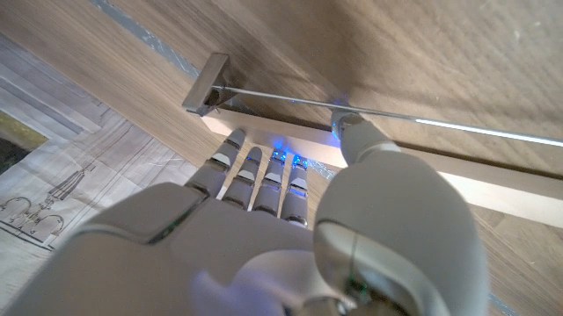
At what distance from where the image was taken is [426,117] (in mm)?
105

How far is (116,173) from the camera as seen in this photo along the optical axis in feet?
1.169

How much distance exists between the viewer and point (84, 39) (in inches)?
7.44

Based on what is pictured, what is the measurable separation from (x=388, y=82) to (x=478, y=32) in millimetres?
34

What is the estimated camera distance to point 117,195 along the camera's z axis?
346mm

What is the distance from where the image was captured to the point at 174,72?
168 millimetres

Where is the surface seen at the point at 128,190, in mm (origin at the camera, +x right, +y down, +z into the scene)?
(-284, 42, 355)

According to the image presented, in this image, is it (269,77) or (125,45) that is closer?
(269,77)

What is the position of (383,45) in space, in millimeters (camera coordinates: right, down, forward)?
(45, -51, 90)

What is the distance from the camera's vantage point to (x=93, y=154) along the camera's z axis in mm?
353

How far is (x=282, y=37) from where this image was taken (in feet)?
0.351

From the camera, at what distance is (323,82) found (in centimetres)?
11.6

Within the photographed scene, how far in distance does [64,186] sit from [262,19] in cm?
42.5

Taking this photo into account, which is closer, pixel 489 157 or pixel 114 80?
pixel 489 157

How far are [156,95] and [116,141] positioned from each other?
0.814 ft

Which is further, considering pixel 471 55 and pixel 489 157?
pixel 489 157

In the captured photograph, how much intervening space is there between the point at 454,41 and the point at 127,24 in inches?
8.19

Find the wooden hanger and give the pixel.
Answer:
[263, 132]
